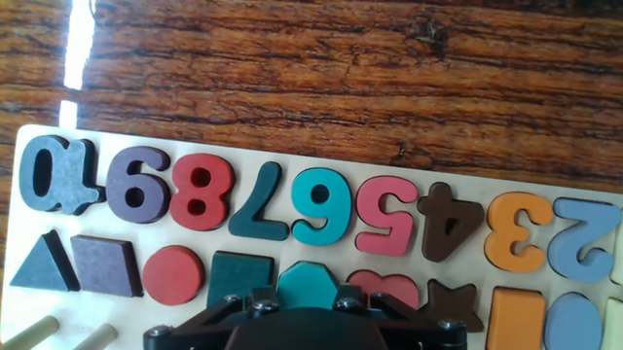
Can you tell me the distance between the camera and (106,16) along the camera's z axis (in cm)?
27.8

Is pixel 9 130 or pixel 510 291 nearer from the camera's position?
pixel 510 291

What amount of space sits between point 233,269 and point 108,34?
167 mm

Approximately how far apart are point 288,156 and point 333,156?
0.093 feet

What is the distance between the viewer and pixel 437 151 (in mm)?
273

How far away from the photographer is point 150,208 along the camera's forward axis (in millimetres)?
267

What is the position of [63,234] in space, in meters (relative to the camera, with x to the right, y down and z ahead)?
(-0.157, 0.040, 0.277)

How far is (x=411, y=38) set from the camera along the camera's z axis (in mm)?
271

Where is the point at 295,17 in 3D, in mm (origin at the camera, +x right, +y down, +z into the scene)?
(-12, -95, 274)

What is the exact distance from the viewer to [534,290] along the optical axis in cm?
26.6

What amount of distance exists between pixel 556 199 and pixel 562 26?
10.5 centimetres

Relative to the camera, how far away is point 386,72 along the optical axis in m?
0.273

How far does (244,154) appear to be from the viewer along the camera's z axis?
0.273 meters

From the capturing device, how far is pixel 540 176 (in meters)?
0.271

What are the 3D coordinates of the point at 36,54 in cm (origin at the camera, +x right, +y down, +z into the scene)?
(-17.7, -7.4, 28.1)

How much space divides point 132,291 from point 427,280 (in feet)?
0.593

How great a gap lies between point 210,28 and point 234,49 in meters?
0.019

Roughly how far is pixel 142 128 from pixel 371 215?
0.154 meters

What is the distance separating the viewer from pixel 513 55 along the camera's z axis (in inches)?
10.60
